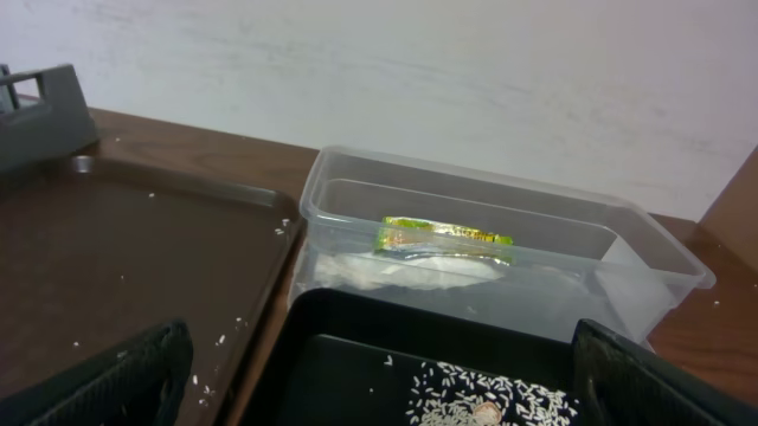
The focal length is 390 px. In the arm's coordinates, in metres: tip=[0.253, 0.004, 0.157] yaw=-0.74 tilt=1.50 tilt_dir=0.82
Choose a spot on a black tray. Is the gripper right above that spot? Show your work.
Black tray: pixel (344, 354)
Spot straight below the gripper: below the picture
Gap right in the picture ≈ -0.002 m
Gap up in the picture ≈ 0.137 m
Picture right, in the arm's axes = (cos(yaw), sin(yaw)) = (cos(-0.74), sin(-0.74)) = (0.738, -0.674)
Picture up, in the arm's axes = (-sin(yaw), cos(yaw)) = (0.674, 0.738)
Move = gap right · picture right + gap up · picture up = -0.002 · (0.738, -0.674) + 0.137 · (0.674, 0.738) = (0.091, 0.102) m
Goal = tip + move = (0.253, 0.004) + (0.091, 0.102) = (0.344, 0.106) m
Length of the move = √(0.091² + 0.102²) = 0.137 m
Lined up (within 0.02 m)? 0.137 ≥ 0.02, so no
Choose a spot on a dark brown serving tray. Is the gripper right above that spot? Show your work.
Dark brown serving tray: pixel (107, 260)
Spot straight below the gripper: below the picture
Gap right in the picture ≈ -0.213 m
Gap up in the picture ≈ 0.199 m
Picture right, in the arm's axes = (cos(yaw), sin(yaw)) = (cos(-0.74), sin(-0.74)) = (0.738, -0.674)
Picture up, in the arm's axes = (-sin(yaw), cos(yaw)) = (0.674, 0.738)
Move = gap right · picture right + gap up · picture up = -0.213 · (0.738, -0.674) + 0.199 · (0.674, 0.738) = (-0.023, 0.290) m
Goal = tip + move = (0.253, 0.004) + (-0.023, 0.290) = (0.230, 0.294) m
Length of the move = √((-0.023)² + 0.290²) = 0.291 m
Lined up (within 0.02 m)? 0.291 ≥ 0.02, so no
